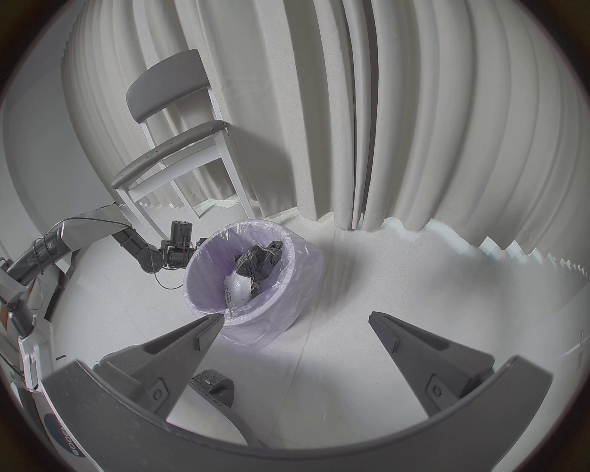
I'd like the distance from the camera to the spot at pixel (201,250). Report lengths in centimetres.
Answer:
32 centimetres
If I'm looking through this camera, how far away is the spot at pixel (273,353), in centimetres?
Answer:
36 centimetres
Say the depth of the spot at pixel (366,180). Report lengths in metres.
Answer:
0.44 metres
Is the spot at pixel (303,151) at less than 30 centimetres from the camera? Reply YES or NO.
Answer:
NO
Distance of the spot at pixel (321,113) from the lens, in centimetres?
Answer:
38 centimetres
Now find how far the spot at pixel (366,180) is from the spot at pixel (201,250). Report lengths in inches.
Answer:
19 inches
